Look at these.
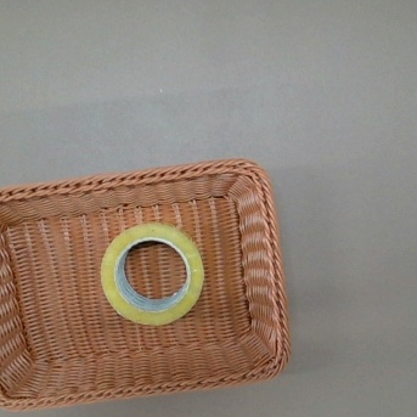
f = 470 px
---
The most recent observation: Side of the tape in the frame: left.
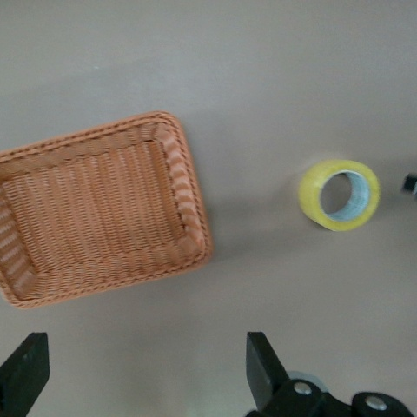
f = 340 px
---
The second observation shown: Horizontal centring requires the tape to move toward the left.
